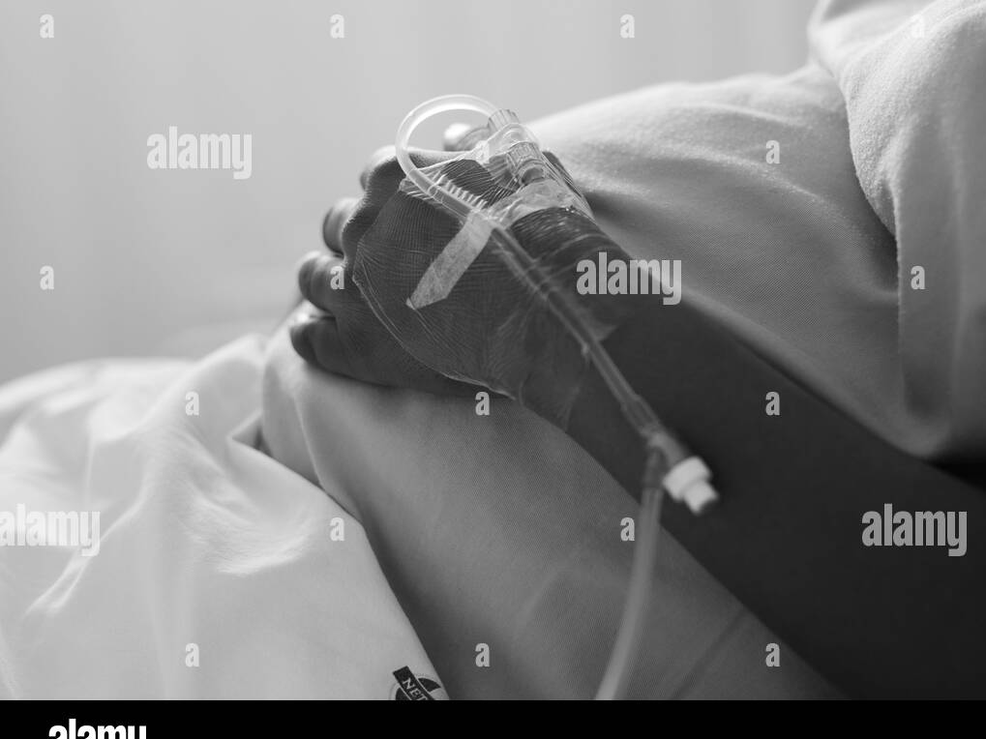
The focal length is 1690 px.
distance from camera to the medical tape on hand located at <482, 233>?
The medical tape on hand located at <482, 233> sits about 24.1 inches away.

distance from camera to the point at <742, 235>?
The point at <742, 235> sits about 26.0 inches away.

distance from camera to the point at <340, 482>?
The point at <340, 482> sits about 26.6 inches away.

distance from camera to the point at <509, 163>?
The point at <509, 163> sits about 25.1 inches away.

